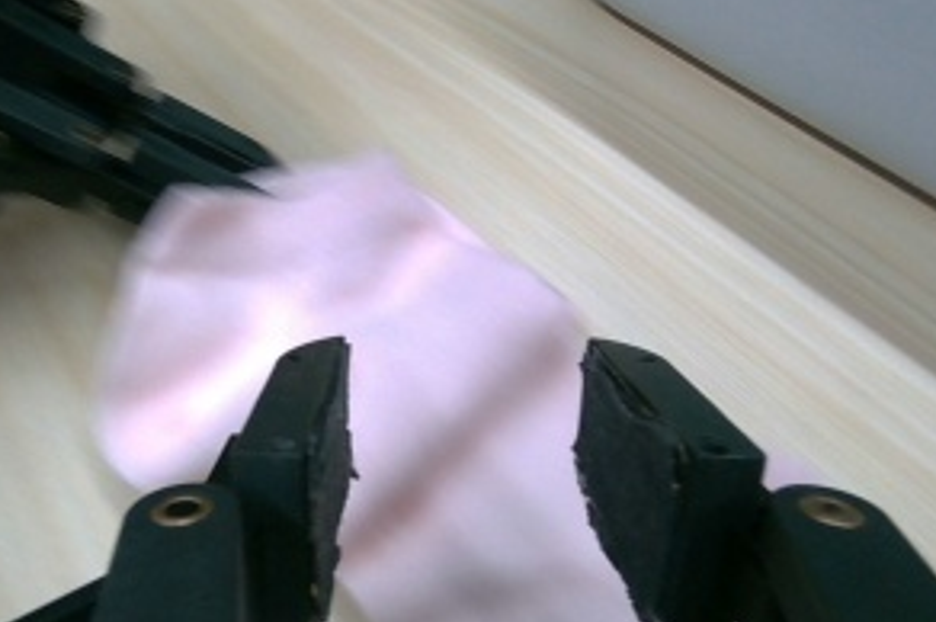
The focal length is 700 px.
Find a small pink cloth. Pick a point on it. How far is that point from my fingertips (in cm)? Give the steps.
Where the fingertips would meet: at (461, 392), depth: about 11.2 cm
Small pink cloth: at (328, 258), depth: about 16.9 cm
Ahead = object depth - fingertip depth = 16.9 - 11.2 = 5.7 cm
Right of the fingertips: about -2.8 cm
Down from the fingertips: about -2.9 cm
Distance = sqrt(ahead^2 + right^2 + down^2) = sqrt(5.7^2 + (-2.8)^2 + (-2.9)^2) = 7.0 cm
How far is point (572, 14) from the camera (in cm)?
23.1
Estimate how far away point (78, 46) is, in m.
0.173
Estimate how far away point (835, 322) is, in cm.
17.1
